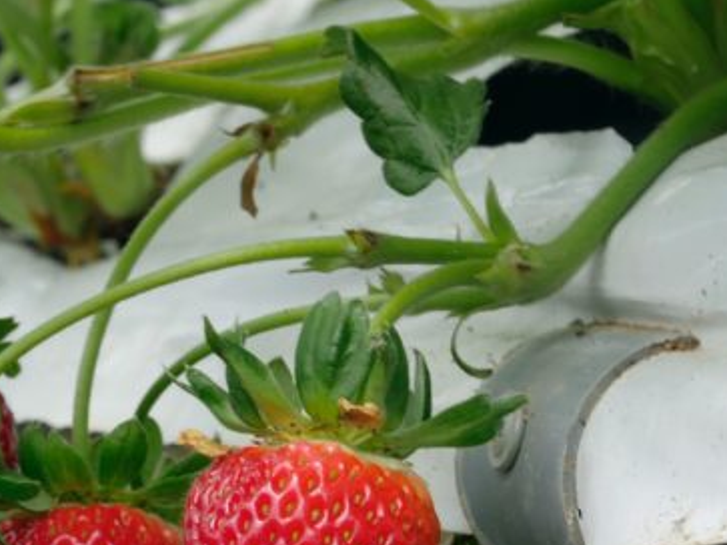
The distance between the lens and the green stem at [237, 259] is 0.45 metres.
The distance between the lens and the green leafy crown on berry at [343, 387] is 0.42 metres.
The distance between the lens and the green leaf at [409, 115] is 0.45 metres.
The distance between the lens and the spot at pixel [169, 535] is 0.45 metres.
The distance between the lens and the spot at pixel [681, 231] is 0.45 metres.
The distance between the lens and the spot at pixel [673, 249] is 0.45 metres.
